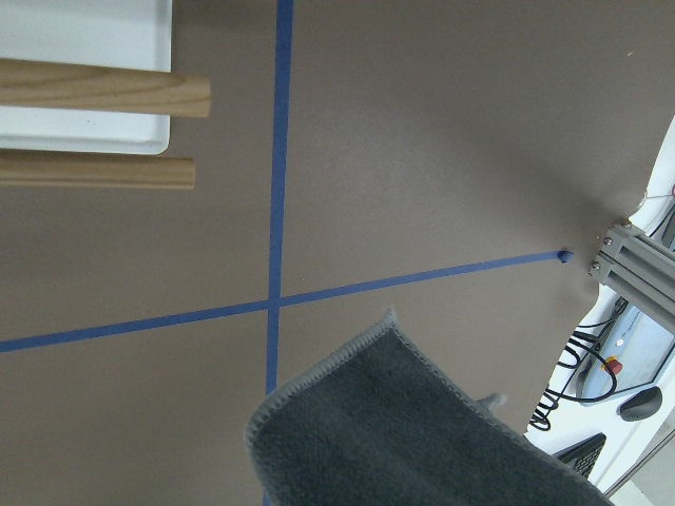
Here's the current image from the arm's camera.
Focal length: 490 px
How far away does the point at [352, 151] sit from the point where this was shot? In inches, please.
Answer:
Somewhere near 14.5 inches.
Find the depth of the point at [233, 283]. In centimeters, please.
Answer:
The depth is 39.1 centimeters.
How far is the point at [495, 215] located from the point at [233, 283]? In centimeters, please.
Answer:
Straight line: 25.0 centimeters.
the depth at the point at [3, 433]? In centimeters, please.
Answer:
I'd estimate 38.5 centimeters.
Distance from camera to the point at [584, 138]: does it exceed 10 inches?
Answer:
Yes
